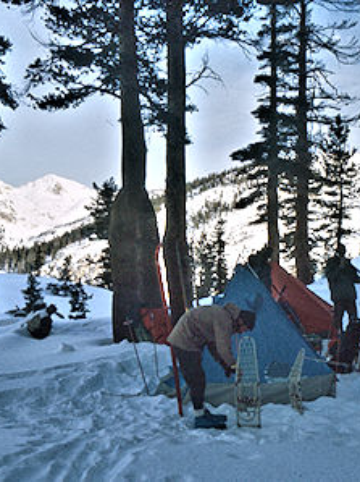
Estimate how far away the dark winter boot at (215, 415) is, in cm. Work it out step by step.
Endpoints: (203, 411), (227, 420)
Real span: about 28.9 cm
Span in the image = sqrt((227 - 203)^2 + (420 - 411)^2) = 26 px
Focal length: about 410 px
Distance from the camera = focal length * real span / span in the image = 410 * 28.9 / 26 = 455.7 cm
